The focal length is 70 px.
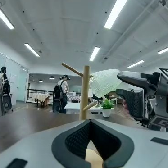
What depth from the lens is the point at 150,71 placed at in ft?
11.321

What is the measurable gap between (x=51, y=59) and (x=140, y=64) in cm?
642.9

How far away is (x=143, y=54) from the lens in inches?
118.56

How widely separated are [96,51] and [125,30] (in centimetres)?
151.2

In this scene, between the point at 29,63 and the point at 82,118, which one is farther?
the point at 29,63

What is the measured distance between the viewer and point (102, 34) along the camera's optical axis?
260.6 centimetres

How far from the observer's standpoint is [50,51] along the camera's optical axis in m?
4.064

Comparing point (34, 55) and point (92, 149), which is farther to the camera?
point (34, 55)

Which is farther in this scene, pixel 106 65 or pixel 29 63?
pixel 106 65

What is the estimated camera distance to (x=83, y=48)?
379.0 cm

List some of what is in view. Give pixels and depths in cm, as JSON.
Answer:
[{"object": "cup", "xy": [105, 81], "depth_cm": 20.1}, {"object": "tree", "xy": [85, 91], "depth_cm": 18.4}]

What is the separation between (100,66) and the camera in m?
5.013

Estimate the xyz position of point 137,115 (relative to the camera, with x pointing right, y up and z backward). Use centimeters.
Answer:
(14.9, -8.7, -14.9)

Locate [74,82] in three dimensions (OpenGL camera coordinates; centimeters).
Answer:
(-92.1, 17.2, -628.4)

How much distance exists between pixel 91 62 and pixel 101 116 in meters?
4.604

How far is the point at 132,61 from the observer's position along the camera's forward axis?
153.44 inches

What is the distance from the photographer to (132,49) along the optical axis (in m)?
2.976

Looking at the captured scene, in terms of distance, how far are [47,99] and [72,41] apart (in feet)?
11.723
